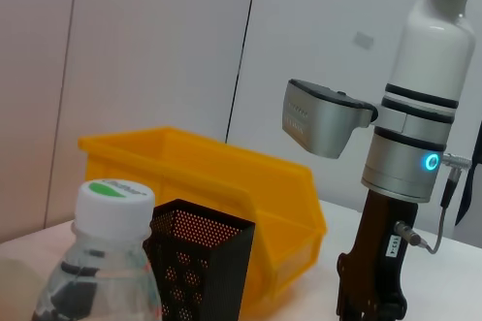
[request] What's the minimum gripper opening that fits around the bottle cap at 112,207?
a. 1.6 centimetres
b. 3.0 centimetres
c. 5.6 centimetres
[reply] b
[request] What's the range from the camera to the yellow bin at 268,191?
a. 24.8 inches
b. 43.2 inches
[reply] a
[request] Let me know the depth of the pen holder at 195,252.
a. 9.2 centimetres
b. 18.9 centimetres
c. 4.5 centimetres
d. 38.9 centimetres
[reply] d
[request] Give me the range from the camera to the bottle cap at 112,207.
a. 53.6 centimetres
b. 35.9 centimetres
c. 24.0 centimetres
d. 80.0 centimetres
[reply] c
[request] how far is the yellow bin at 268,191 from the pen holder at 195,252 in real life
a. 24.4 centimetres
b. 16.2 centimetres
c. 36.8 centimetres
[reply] a
